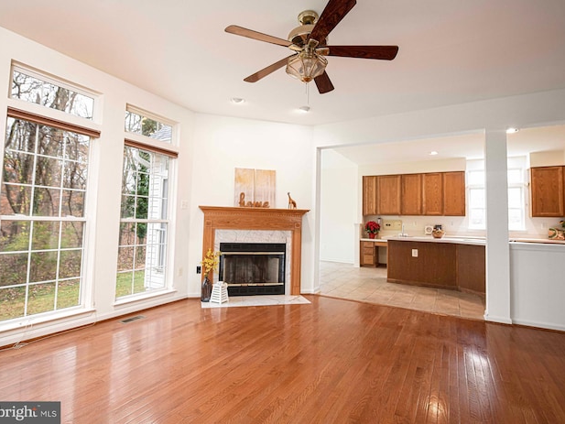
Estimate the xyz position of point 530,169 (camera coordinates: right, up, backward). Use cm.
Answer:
(548, 93, -626)

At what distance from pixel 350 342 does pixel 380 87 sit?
2.93 meters

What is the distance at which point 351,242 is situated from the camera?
8249 mm

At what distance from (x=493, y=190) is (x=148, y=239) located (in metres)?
4.63

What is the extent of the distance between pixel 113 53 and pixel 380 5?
2.60 meters

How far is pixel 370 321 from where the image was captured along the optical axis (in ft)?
11.5

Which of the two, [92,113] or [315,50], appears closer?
[315,50]

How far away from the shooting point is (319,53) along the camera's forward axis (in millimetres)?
2228

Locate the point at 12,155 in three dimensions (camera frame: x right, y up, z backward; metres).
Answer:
(-2.55, 0.54, -2.71)

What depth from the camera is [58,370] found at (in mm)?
2220

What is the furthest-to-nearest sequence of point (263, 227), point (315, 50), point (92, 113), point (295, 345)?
point (263, 227) → point (92, 113) → point (295, 345) → point (315, 50)

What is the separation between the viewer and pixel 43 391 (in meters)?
1.93

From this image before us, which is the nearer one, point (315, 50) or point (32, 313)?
point (315, 50)

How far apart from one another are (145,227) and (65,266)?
1.01 meters

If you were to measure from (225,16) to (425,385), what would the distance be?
3284mm

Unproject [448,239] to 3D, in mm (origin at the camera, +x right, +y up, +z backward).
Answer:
(3323, -550, -5695)

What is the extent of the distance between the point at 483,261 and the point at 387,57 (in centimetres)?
438

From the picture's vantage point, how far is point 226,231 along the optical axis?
4.51 meters

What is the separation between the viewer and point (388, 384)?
2130mm

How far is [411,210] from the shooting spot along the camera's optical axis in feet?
24.2

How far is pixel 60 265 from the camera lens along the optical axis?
10.1 feet

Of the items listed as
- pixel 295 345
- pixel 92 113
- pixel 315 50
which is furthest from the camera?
pixel 92 113

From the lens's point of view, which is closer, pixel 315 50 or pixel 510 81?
pixel 315 50
